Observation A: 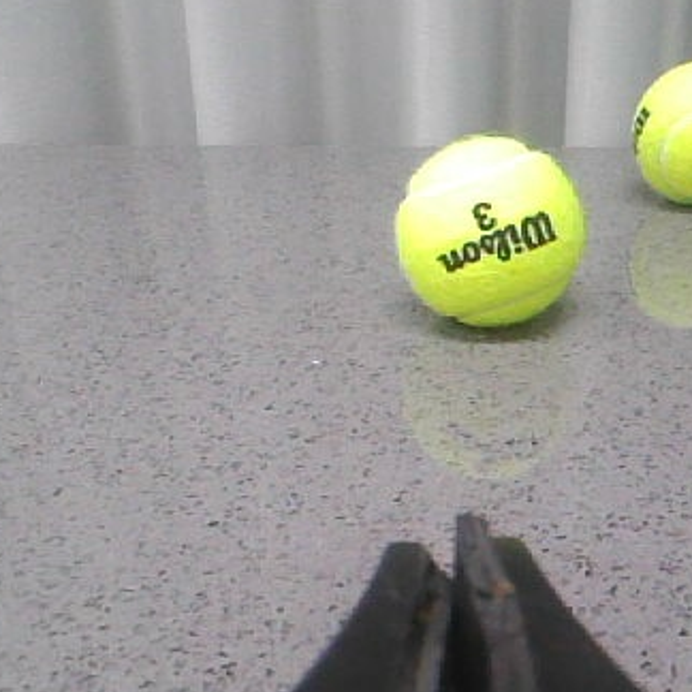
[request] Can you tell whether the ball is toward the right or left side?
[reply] right
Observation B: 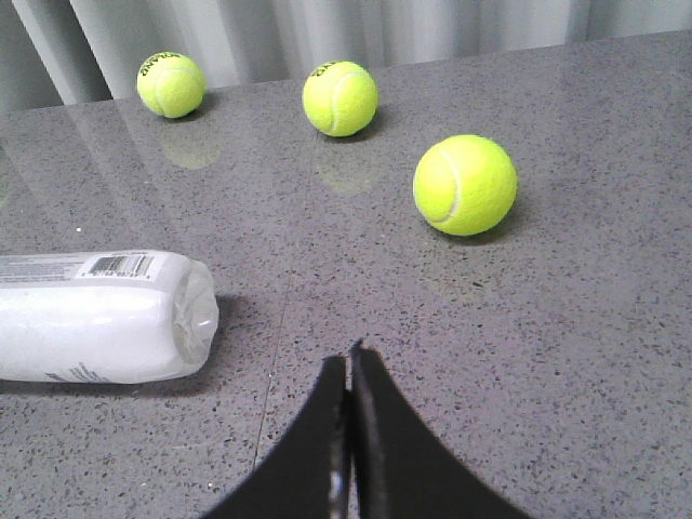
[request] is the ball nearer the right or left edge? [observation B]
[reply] right
